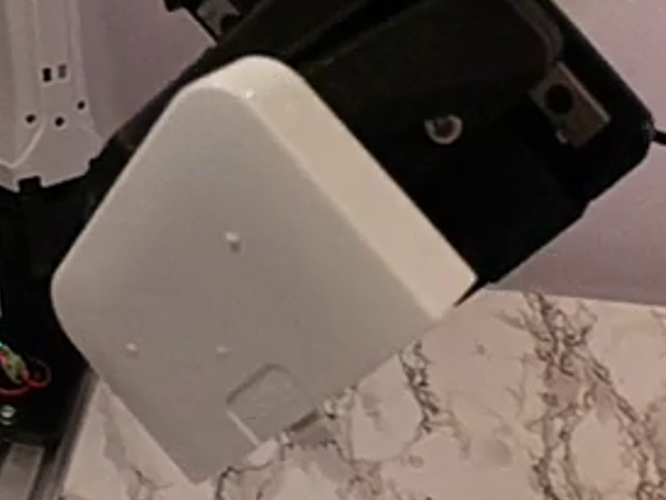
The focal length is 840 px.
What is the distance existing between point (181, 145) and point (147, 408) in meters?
0.039

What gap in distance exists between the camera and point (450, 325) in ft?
2.216

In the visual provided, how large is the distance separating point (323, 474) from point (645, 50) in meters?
0.456

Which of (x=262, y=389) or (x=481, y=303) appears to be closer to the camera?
(x=262, y=389)

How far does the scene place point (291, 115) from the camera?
0.274 ft

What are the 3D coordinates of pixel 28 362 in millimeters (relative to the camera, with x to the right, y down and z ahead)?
(-195, 73, 514)

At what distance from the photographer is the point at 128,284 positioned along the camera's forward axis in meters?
0.100

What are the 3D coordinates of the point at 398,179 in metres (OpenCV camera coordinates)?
(0.012, -0.013, 0.157)

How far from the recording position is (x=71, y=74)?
46.0 cm

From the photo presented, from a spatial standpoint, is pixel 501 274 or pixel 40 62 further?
pixel 40 62

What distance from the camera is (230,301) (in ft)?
0.304

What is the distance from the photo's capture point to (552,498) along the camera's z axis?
529 mm

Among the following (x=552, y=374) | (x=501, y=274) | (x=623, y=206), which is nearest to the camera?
(x=501, y=274)

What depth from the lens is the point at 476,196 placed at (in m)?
0.172

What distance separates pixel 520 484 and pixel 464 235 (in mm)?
407

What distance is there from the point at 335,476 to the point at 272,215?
460 millimetres

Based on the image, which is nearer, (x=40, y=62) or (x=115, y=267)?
(x=115, y=267)

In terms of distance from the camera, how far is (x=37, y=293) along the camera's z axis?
1.668 feet

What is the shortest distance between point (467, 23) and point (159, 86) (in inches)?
24.16

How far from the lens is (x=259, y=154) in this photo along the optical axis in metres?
0.083

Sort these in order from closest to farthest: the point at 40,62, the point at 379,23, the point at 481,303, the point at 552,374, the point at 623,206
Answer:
1. the point at 379,23
2. the point at 40,62
3. the point at 552,374
4. the point at 481,303
5. the point at 623,206

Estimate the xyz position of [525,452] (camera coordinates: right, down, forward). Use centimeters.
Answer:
(13.4, 14.0, 56.3)

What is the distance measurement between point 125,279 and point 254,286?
0.019 metres
